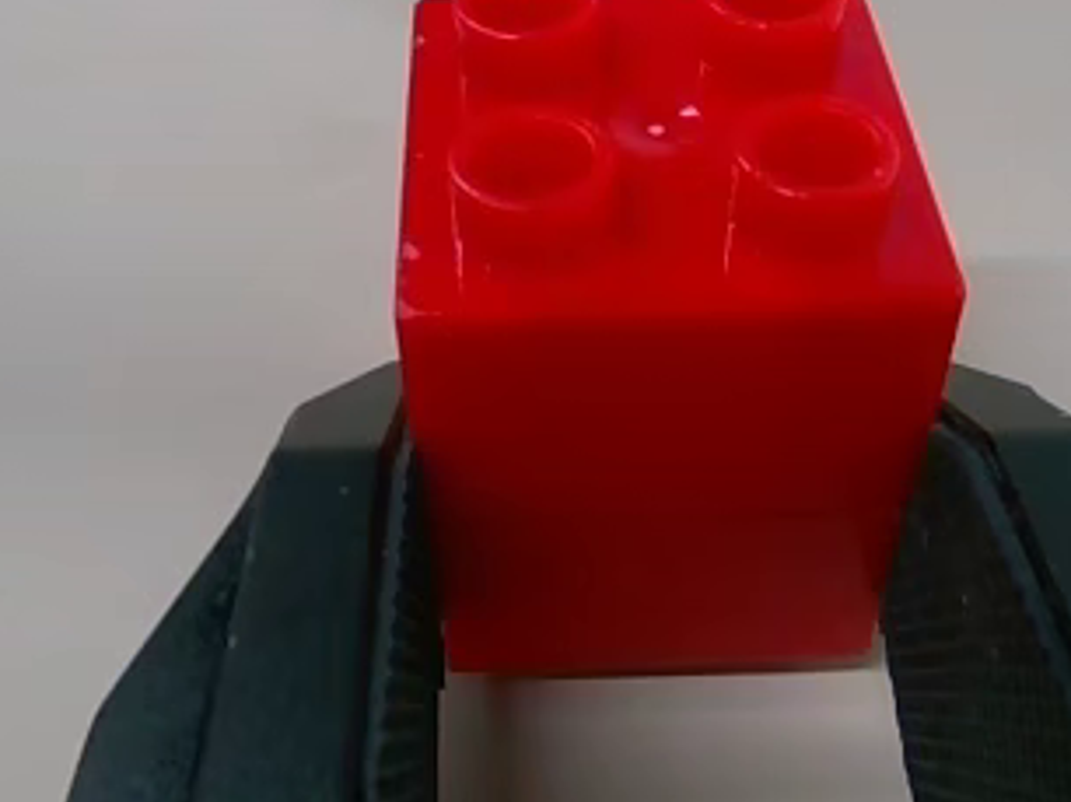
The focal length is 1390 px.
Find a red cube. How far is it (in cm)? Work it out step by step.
Pixel: (680, 281)
Edges: (397, 322), (960, 302)
Span in pixels = √((960 - 397)² + (322 - 302)²) = 563 px
Real span ≈ 3.0 cm
Depth = focal length × real span / span in pixels = 1390 × 3.0 / 563 = 7.4 cm
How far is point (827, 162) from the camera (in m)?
0.078
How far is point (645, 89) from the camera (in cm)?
8.8
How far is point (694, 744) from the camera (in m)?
0.093
